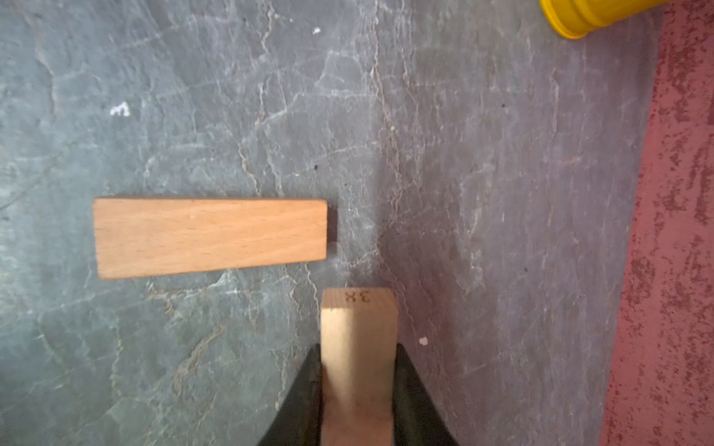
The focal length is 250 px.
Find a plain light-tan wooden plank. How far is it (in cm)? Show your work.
Position in the image: (154, 236)
Opposite edges: (210, 199), (210, 270)
Size in pixels = 270 - 199 = 71 px
Physical size ≈ 2.5 cm
Distance from the camera = focal length * physical size / size in pixels = 250 * 2.5 / 71 = 8.8 cm
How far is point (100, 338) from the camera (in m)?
0.093
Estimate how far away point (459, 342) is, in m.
0.177
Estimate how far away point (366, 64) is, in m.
0.124
